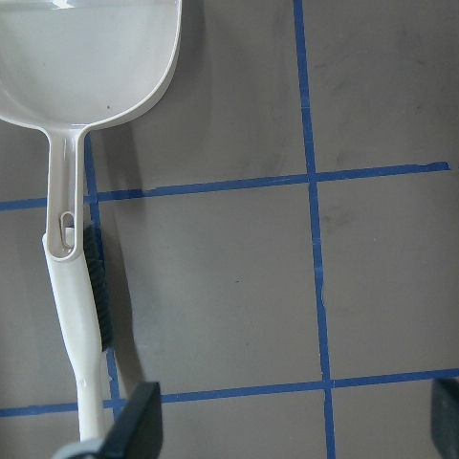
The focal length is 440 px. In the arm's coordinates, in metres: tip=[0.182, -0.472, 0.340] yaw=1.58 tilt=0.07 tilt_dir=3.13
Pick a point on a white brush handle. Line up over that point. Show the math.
White brush handle: at (69, 274)
Going straight down, the gripper lands at: (273, 274)
Error right in the image ≈ -0.206 m
Error up in the image ≈ 0.011 m
Image right, in the arm's axes = (cos(yaw), sin(yaw)) = (cos(1.58), sin(1.58)) = (-0.009, 1.000)
Image up, in the arm's axes = (-sin(yaw), cos(yaw)) = (-1.000, -0.009)
Move = error right · image right + error up · image up = -0.206 · (-0.009, 1.000) + 0.011 · (-1.000, -0.009) = (-0.009, -0.206) m
Target = tip + move = (0.182, -0.472) + (-0.009, -0.206) = (0.173, -0.678) m
Distance to move = √((-0.009)² + (-0.206)²) = 0.206 m
Lined up before the move (within 0.02 m)? 0.206 ≥ 0.02, so no
